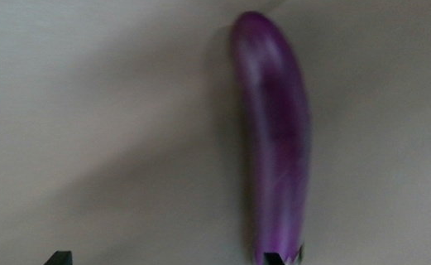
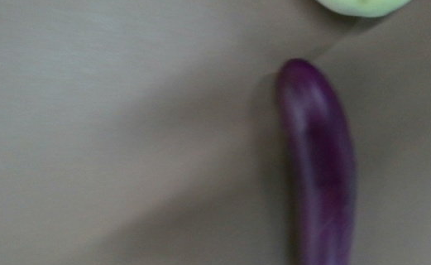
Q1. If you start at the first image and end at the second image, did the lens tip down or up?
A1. Up

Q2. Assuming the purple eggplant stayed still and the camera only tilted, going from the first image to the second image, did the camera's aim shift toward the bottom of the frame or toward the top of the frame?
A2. Toward the top of the frame

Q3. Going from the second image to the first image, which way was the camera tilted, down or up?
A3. Down

